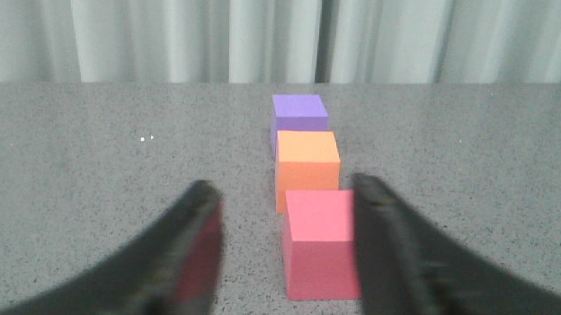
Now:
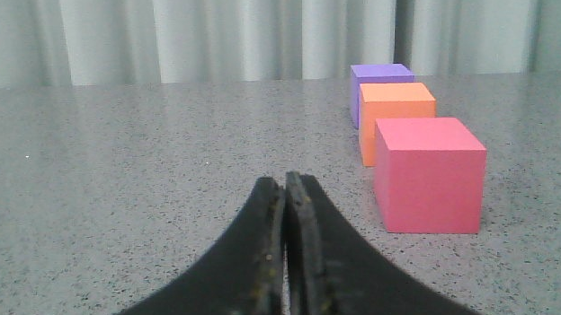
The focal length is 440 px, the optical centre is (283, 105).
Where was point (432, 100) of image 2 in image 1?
[338, 161]
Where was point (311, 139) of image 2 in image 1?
[231, 174]
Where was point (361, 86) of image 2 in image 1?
[279, 135]
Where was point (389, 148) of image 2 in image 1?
[292, 238]
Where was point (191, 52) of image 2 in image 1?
[113, 51]
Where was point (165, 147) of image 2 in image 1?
[87, 185]
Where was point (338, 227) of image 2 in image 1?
on the gripper
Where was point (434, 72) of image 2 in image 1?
[352, 79]
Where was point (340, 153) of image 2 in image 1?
[256, 195]
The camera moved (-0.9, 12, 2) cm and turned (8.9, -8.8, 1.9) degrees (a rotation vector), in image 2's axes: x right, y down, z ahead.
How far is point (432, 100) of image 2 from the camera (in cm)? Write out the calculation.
In image 1: (338, 161)
Lens distortion: small
Without the rotation = (338, 161) rotated by (-8.9, 8.8, -1.9) degrees = (415, 232)
Parallax in y = 232 - 100 = 132 px
Pixels from centre = 232 - 105 = 127 px
Depth = (focal length * move down - pixels from centre * move ahead) / parallax = (440 * 12 - 127 * 2) / 132 = (5280 - 254) / 132 = 5026 / 132 = 38.1 cm
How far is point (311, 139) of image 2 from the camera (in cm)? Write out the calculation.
In image 1: (231, 174)
Lens distortion: small
Without the rotation = (231, 174) rotated by (-8.9, 8.8, -1.9) degrees = (302, 246)
Parallax in y = 246 - 139 = 107 px
Pixels from centre = 246 - 105 = 141 px
Depth = (focal length * move down - pixels from centre * move ahead) / parallax = (440 * 12 - 141 * 2) / 107 = (5280 - 282) / 107 = 4998 / 107 = 46.7 cm
